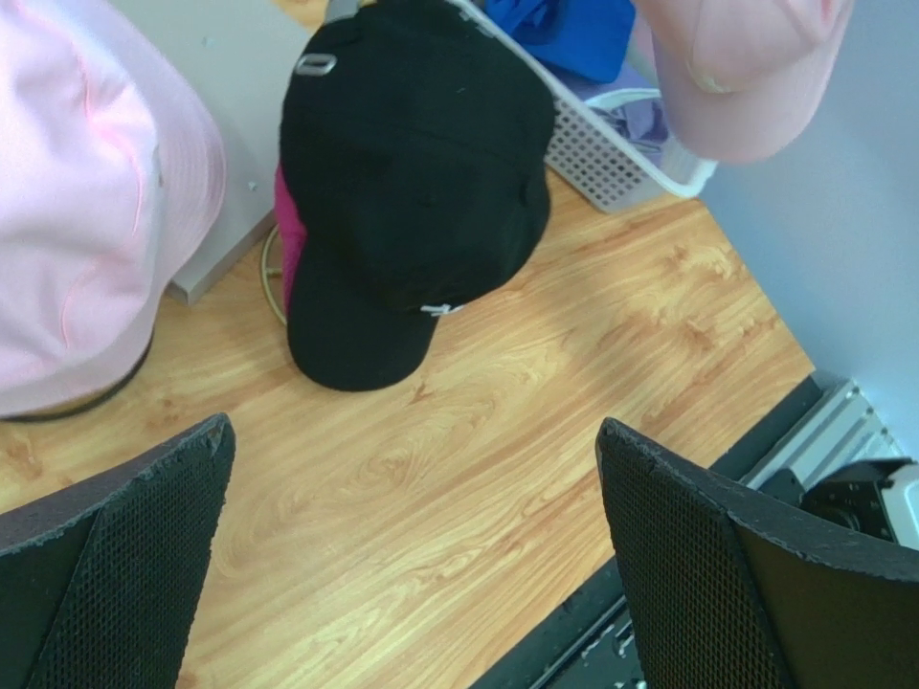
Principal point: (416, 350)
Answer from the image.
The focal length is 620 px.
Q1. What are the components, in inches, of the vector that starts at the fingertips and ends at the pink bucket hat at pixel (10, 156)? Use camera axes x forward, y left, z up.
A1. (2.5, 5.5, 3.4)

